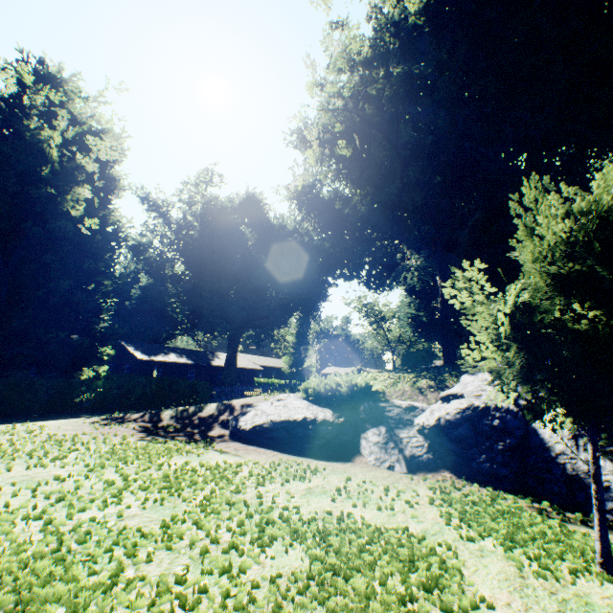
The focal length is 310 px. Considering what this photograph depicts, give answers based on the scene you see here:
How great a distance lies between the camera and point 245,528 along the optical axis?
13.4 ft

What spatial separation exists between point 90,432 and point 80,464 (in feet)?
10.8

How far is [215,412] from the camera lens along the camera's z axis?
38.6ft

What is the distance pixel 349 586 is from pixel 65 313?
26.1 metres

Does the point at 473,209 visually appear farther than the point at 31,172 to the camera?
Yes

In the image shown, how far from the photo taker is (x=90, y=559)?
3199 millimetres

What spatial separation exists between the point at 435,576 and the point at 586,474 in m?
4.53

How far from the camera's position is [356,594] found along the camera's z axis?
2936mm

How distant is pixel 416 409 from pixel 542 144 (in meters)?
20.9

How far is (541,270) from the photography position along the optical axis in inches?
141

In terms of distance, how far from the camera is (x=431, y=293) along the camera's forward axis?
119 feet

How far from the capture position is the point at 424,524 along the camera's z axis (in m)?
4.57

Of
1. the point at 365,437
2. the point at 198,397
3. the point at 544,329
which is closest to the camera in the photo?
the point at 544,329

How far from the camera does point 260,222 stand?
35.6 m

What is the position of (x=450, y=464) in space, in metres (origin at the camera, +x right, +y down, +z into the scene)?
(3.44, 3.76, 7.31)

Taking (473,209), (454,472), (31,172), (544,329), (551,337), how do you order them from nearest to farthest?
(551,337) < (544,329) < (454,472) < (31,172) < (473,209)

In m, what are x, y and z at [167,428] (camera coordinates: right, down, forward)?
(-4.55, 3.99, 10.02)

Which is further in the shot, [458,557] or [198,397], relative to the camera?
[198,397]

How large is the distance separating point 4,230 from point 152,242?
18.9m

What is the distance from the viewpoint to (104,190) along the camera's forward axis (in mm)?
25266

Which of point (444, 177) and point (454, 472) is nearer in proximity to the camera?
point (454, 472)

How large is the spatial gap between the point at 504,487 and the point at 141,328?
61.5 metres

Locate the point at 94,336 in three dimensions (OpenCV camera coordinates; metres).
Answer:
(-17.66, 2.51, 25.52)
